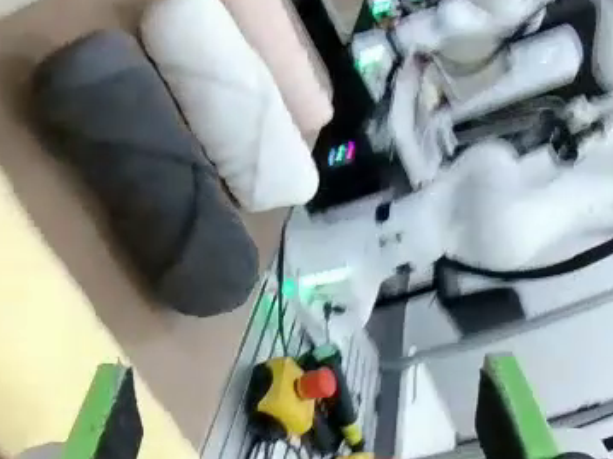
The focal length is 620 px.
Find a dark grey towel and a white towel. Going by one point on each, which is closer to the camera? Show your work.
Dark grey towel: at (105, 111), depth ≈ 35.1 cm
White towel: at (222, 86), depth ≈ 52.3 cm
Compare the depths: 35.1 < 52.3
Closer to the camera: dark grey towel
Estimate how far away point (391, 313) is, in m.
3.000
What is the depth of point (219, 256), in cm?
40.2
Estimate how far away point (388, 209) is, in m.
0.954
